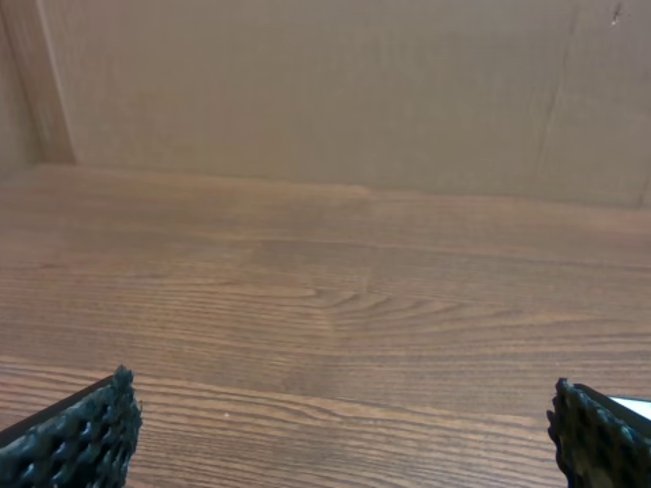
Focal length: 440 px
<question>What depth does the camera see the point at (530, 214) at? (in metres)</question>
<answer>0.543 metres</answer>
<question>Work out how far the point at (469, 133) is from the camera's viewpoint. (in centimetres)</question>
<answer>56.5 centimetres</answer>
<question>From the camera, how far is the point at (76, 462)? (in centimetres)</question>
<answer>8.0 centimetres</answer>
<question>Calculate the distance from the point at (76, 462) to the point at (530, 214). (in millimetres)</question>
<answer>559 millimetres</answer>
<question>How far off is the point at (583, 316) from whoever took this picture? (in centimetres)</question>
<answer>37.4 centimetres</answer>
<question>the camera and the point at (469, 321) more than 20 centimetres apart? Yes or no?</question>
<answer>yes</answer>
